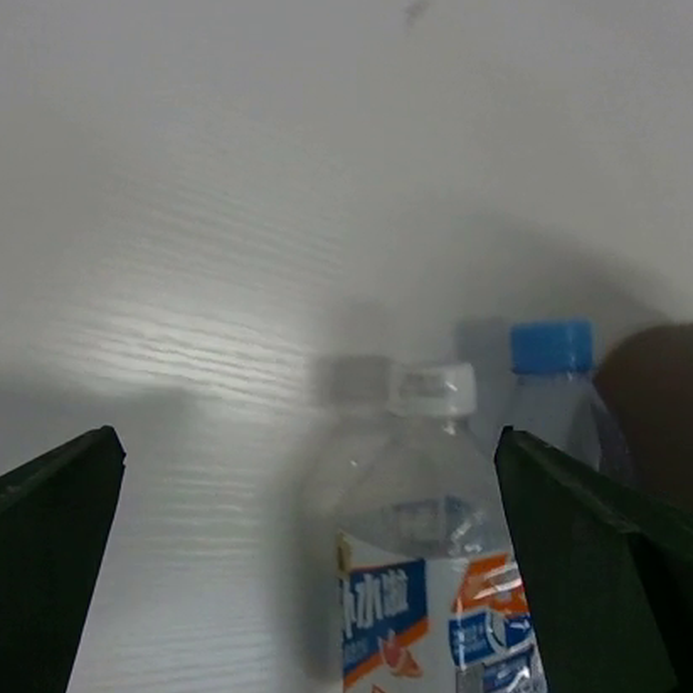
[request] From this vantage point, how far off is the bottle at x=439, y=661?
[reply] 20.6 centimetres
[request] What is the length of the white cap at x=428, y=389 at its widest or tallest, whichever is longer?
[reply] 3.0 centimetres
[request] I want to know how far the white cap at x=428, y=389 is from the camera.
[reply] 22.9 centimetres
